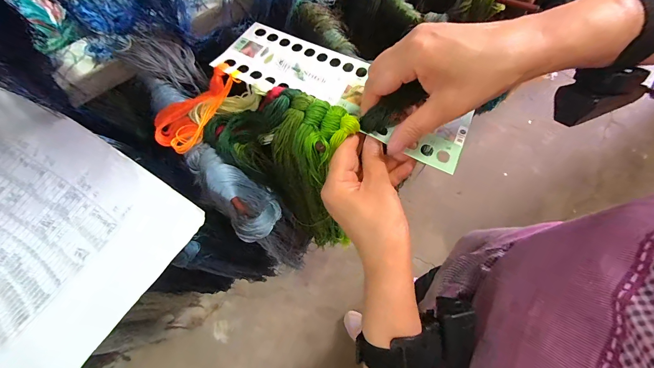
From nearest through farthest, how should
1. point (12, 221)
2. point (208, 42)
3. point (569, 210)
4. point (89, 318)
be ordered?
point (89, 318)
point (12, 221)
point (208, 42)
point (569, 210)

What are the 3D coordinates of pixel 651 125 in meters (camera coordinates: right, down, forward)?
(1.539, -0.278, 1.400)

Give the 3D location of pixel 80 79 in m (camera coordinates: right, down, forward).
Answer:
(-0.263, -0.112, 0.315)

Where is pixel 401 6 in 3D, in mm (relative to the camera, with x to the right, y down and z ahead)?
(94, -224, 373)

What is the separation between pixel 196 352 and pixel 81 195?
3.641 feet

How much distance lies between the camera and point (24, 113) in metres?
0.294

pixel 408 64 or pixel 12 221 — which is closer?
pixel 408 64

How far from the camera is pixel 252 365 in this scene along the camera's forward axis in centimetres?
118.2

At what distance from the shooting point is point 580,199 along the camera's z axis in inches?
54.74

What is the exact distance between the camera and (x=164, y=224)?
0.263m

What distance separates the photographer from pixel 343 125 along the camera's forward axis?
276 millimetres

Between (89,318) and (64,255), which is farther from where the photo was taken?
(64,255)

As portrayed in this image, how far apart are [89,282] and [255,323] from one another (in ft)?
3.689

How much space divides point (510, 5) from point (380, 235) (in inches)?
13.88

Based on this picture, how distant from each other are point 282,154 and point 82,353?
221 mm

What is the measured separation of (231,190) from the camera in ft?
0.924

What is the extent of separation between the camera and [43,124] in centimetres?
29.8

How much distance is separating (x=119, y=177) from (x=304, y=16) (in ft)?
0.903

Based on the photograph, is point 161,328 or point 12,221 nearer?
point 12,221

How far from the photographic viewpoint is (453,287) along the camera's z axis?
0.436m

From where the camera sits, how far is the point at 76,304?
0.790 feet

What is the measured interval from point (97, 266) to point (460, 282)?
433 millimetres

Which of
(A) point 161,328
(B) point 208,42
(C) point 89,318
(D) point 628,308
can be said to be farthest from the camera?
(A) point 161,328
